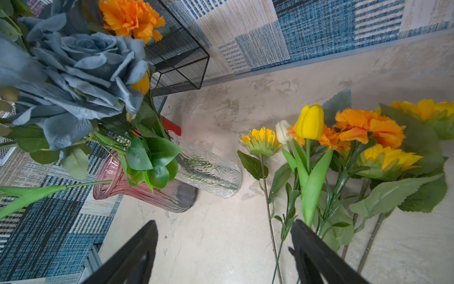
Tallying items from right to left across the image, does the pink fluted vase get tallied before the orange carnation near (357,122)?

No.

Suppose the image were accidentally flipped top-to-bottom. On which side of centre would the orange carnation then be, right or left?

Right.

